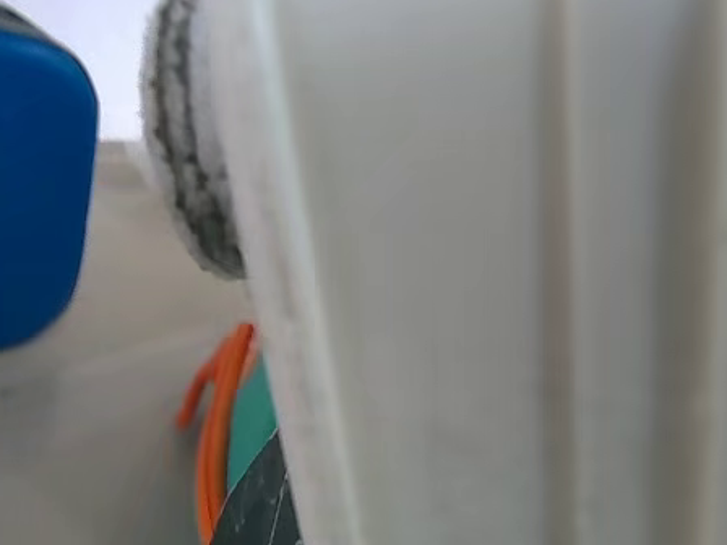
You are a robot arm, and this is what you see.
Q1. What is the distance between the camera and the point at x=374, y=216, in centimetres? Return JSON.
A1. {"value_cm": 5.6}

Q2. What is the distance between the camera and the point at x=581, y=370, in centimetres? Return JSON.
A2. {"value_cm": 5.7}

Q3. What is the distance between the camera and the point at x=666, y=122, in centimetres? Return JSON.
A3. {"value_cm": 5.3}

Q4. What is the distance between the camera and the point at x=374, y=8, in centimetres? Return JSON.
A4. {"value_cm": 5.3}

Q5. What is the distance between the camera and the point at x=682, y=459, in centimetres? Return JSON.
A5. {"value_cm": 5.7}

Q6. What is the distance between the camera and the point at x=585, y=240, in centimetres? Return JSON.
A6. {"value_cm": 5.5}

